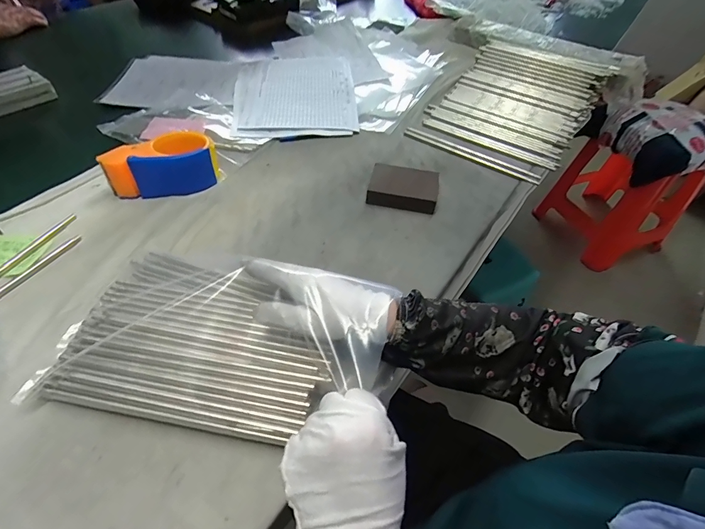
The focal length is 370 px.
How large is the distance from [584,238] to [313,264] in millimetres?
1502

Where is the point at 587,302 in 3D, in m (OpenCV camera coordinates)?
(1.000, 0.162, 1.587)

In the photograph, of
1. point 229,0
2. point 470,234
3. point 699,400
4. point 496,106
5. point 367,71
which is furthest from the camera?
point 229,0

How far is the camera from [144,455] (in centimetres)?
30.9

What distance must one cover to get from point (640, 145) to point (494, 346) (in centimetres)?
138.7

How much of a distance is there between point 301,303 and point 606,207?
83.70 inches

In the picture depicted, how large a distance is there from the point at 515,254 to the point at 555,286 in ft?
1.99

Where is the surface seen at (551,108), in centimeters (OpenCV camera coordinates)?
(38.6, -30.3, 72.2)

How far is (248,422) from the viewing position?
1.014 ft

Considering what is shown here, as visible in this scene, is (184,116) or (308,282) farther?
(184,116)

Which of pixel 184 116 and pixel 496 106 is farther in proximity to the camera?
pixel 496 106

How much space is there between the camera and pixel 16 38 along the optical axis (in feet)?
3.03

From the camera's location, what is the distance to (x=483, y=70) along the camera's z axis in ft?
2.62

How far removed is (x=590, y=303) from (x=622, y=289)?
0.15 metres

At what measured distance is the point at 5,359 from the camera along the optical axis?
13.96 inches

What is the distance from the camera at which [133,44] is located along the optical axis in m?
1.16

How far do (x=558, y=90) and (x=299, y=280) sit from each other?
69.0cm

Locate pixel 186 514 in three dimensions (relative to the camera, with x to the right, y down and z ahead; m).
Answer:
(-0.125, 0.189, 0.281)

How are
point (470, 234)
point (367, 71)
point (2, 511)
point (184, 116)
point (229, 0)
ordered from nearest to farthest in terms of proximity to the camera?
point (2, 511)
point (470, 234)
point (184, 116)
point (367, 71)
point (229, 0)

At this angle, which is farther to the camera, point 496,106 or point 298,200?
point 496,106

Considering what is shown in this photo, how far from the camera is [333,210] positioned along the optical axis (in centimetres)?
52.3

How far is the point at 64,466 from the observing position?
303 millimetres

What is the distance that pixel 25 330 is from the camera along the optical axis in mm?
375
